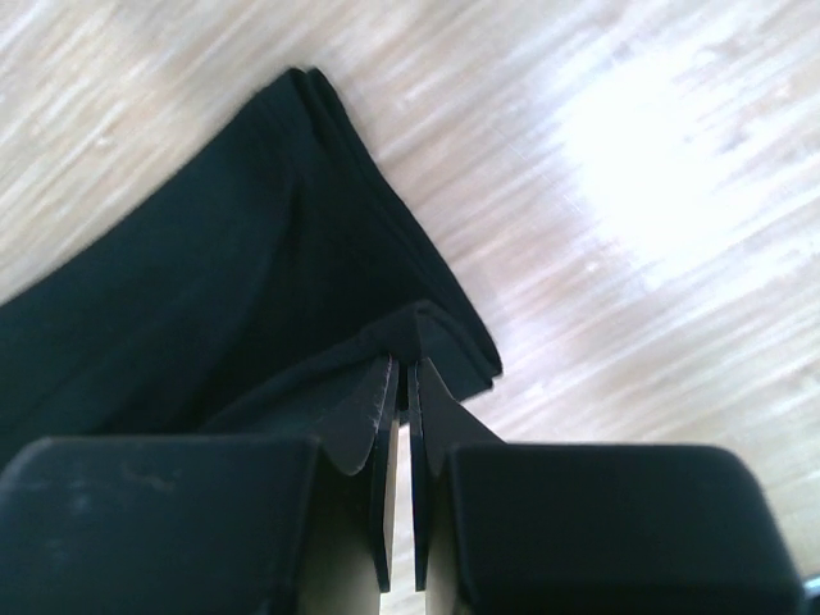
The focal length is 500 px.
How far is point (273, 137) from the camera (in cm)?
19.6
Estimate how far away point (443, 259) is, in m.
0.21
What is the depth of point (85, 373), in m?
0.24
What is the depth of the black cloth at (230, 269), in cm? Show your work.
Real size ~ 12.9 cm
Opposite edges: (212, 142), (252, 423)
Size in pixels = sqrt((252 - 212)**2 + (423 - 142)**2) = 284 px
Depth = focal length * real size / size in pixels = 500 * 12.9 / 284 = 22.7 cm
